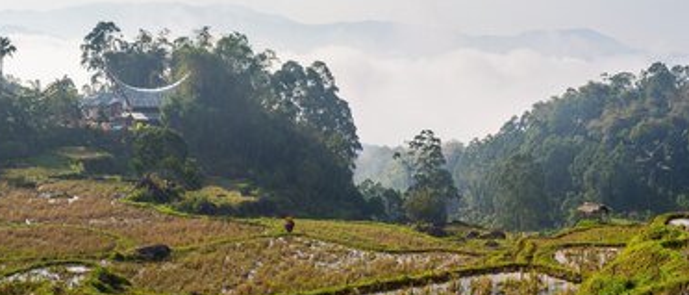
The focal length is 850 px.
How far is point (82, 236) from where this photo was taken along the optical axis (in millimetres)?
38099

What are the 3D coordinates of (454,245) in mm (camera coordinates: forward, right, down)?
(43057, 5451, 4904)

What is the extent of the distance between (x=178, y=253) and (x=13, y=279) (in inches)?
329

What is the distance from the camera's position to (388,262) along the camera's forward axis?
32.8m

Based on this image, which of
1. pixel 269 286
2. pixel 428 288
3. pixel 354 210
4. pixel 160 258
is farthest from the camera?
pixel 354 210

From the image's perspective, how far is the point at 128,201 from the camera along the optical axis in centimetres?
5215

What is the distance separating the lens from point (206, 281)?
2922cm

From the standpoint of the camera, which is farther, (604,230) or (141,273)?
(604,230)

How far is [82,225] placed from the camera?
42058mm

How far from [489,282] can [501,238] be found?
29860 mm

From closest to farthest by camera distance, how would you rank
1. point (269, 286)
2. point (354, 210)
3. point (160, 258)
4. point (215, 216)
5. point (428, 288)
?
1. point (428, 288)
2. point (269, 286)
3. point (160, 258)
4. point (215, 216)
5. point (354, 210)

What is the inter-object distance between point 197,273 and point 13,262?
703 cm

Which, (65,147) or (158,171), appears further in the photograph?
(65,147)

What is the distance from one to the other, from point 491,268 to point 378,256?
31.9ft

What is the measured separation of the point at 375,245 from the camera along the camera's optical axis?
37817 millimetres

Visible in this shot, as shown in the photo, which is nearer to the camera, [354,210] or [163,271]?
[163,271]

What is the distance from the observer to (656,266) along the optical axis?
22.2m

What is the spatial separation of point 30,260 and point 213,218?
56.5 feet

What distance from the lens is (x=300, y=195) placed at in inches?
2899

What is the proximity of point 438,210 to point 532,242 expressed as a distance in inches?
1095

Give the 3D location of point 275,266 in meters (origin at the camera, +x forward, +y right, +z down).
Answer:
(32.18, -2.65, 4.52)

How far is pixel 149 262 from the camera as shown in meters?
32.0

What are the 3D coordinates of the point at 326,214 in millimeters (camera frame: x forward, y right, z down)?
(70473, -1490, 5530)
